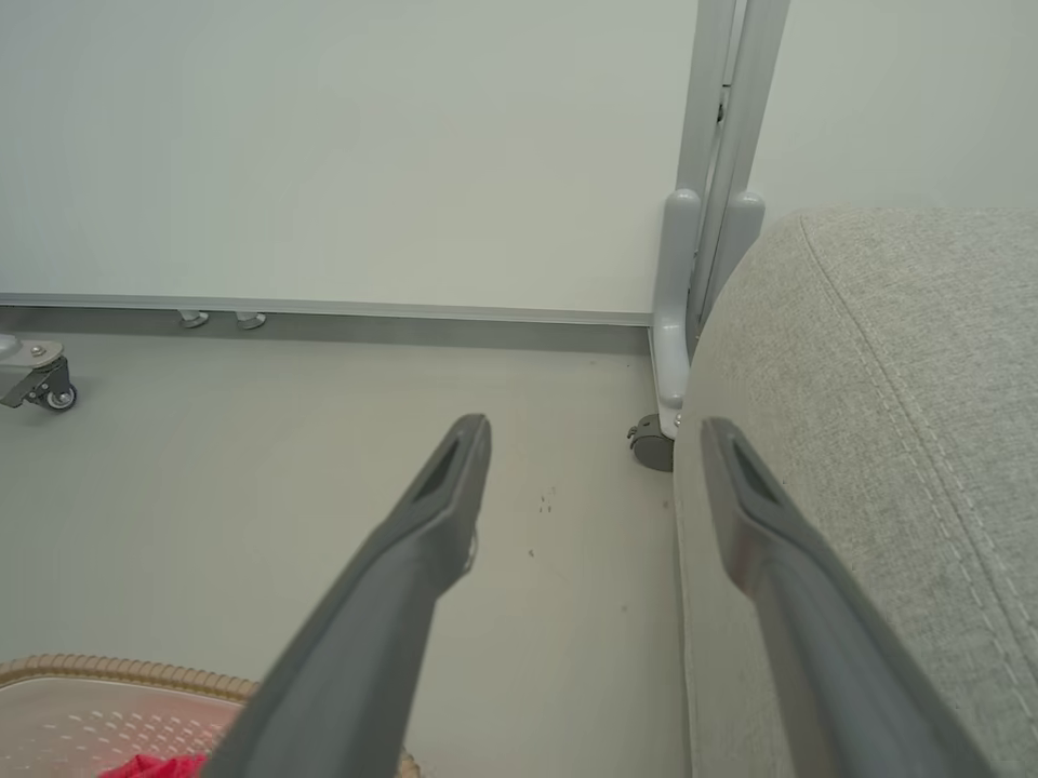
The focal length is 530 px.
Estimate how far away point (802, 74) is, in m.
0.491
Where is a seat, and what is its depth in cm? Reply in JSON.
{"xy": [1017, 432], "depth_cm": 15.8}
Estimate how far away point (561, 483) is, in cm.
56.2
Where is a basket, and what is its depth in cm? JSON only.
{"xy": [45, 703], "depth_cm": 28.1}
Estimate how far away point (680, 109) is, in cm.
52.0
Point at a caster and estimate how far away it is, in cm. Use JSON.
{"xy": [652, 444], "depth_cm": 56.0}
